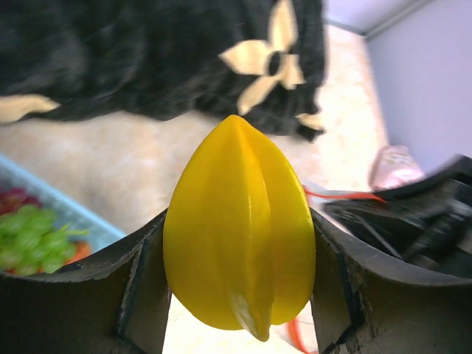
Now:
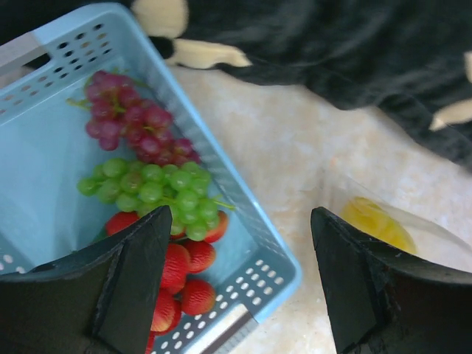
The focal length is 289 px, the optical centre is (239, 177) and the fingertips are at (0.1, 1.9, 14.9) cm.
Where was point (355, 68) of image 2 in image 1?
[150, 85]
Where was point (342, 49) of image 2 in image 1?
[129, 73]
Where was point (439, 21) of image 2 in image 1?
[183, 38]
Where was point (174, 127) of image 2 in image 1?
[1, 183]
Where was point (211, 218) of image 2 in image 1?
[62, 248]
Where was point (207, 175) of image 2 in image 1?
[50, 212]
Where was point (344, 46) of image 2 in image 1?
[130, 71]
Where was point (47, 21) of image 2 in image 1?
out of view
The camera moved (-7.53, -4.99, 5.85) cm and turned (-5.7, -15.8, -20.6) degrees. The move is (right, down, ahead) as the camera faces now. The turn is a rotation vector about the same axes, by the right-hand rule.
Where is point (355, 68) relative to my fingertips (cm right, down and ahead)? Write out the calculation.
In image 1: (150, 85)
Lens distortion: small
Corrected for the turn = (150, 85) rotated by (5.7, 15.8, 20.6) degrees = (272, 44)
Shift in x = 272 - 355 = -83 px
Pixels from centre = 272 - 239 = 33 px
Depth = (focal length * move right - pixels from centre * move ahead) / shift = (289 * (-7.53) - 33 * 5.85) / (-83) = (-2176.17 - 193.05) / (-83) = -2369.22 / (-83) = 28.5 cm
Right of the camera = (x - centre x) * depth / focal length = (355 - 239) * 28.5 / 289 = 11.4 cm
Down from the camera = (y - centre y) * depth / focal length = (68 - 177) * 28.5 / 289 = -10.7 cm
From the fingertips = (right, down, depth) - fingertips = (11.4, -10.7, 28.5) - (0.1, 1.9, 14.9) = (11.3, -12.6, 13.6) cm
Between the fingers? no
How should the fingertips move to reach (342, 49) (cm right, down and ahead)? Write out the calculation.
In image 1: (129, 73)
Lens distortion: small
Corrected for the turn = (129, 73) rotated by (5.7, 15.8, 20.6) degrees = (257, 27)
Shift in x = 257 - 342 = -85 px
Pixels from centre = 257 - 239 = 18 px
Depth = (focal length * move right - pixels from centre * move ahead) / shift = (289 * (-7.53) - 18 * 5.85) / (-85) = (-2176.17 - 105.3) / (-85) = -2281.47 / (-85) = 26.8 cm
Right of the camera = (x - centre x) * depth / focal length = (342 - 239) * 26.8 / 289 = 9.6 cm
Down from the camera = (y - centre y) * depth / focal length = (49 - 177) * 26.8 / 289 = -11.9 cm
From the fingertips = (right, down, depth) - fingertips = (9.6, -11.9, 26.8) - (0.1, 1.9, 14.9) = (9.5, -13.8, 11.9) cm
Between the fingers? no
